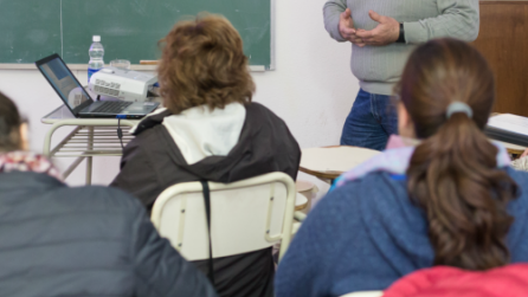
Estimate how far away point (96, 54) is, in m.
4.06
